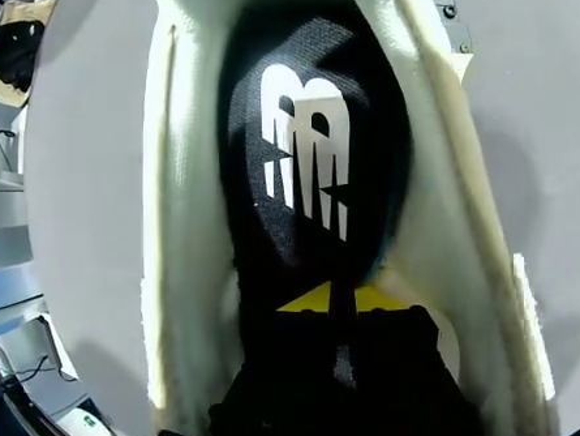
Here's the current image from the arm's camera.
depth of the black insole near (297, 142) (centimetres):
11.0
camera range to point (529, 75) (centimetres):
10.1
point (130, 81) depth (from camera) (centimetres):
15.3
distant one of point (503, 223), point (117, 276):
point (117, 276)
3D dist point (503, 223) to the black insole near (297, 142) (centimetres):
11.7
